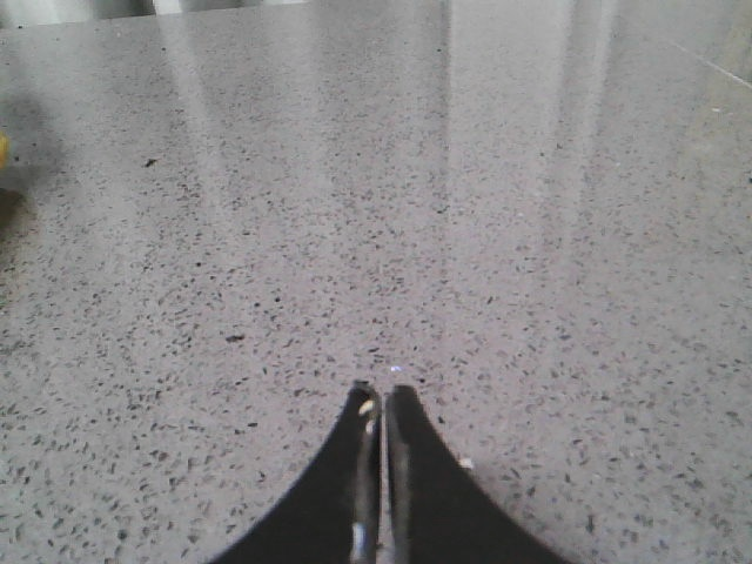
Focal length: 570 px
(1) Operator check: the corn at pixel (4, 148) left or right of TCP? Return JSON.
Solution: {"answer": "left"}
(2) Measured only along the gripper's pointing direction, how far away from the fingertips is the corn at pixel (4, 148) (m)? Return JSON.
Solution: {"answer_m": 0.194}
